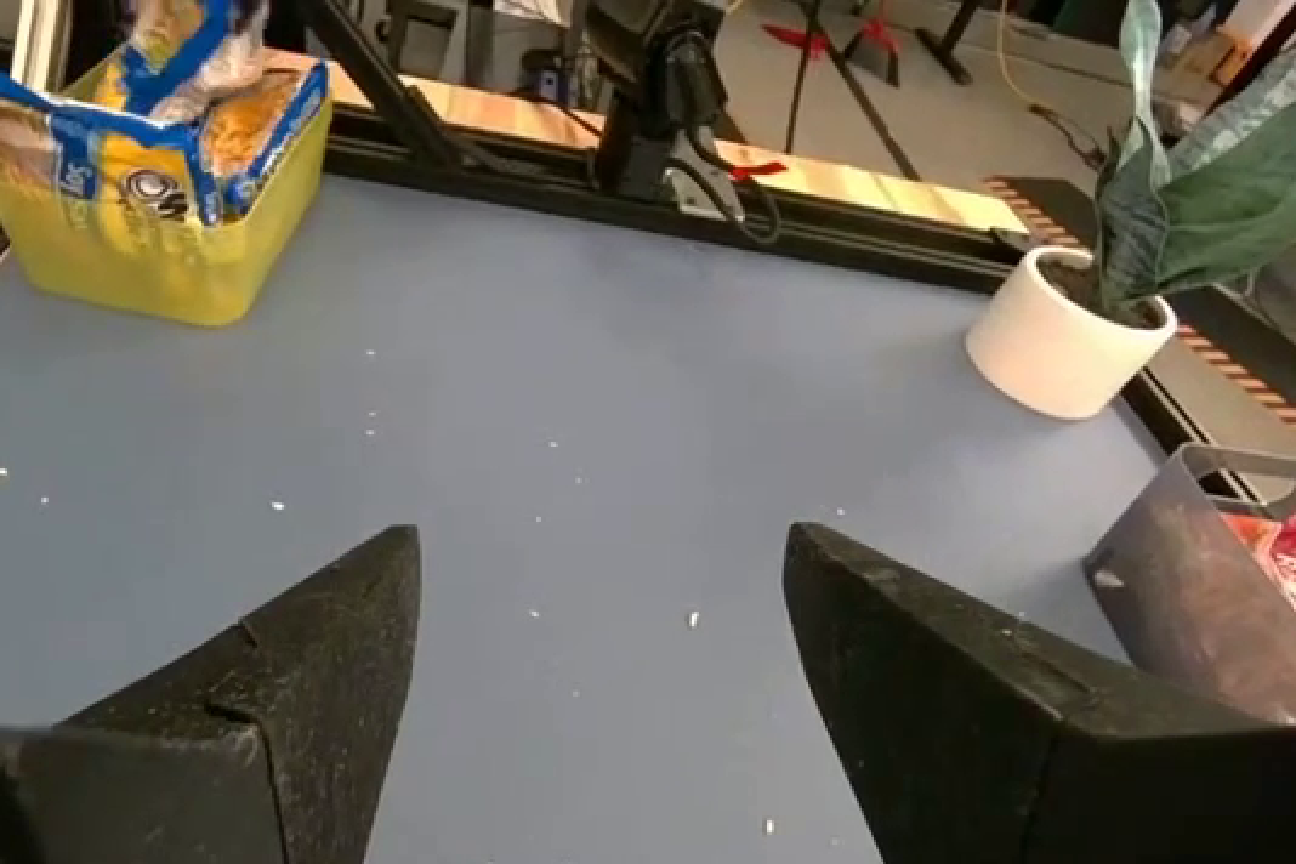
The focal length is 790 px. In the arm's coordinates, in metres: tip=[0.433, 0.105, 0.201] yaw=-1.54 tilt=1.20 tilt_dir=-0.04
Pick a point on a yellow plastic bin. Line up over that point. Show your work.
Yellow plastic bin: pixel (141, 231)
Where the gripper would land: below the image
Offset right in the image ≈ -0.177 m
Offset up in the image ≈ 0.253 m
Image right, in the arm's axes = (cos(yaw), sin(yaw)) = (cos(-1.54), sin(-1.54)) = (0.031, -1.000)
Image up, in the arm's axes = (-sin(yaw), cos(yaw)) = (1.000, 0.031)
Move = offset right · image right + offset up · image up = -0.177 · (0.031, -1.000) + 0.253 · (1.000, 0.031) = (0.248, 0.185) m
New position = tip + move = (0.433, 0.105) + (0.248, 0.185) = (0.681, 0.290) m
Distance to move = √(0.248² + 0.185²) = 0.309 m
Lined up already (within 0.02 m)? 0.309 ≥ 0.02, so no
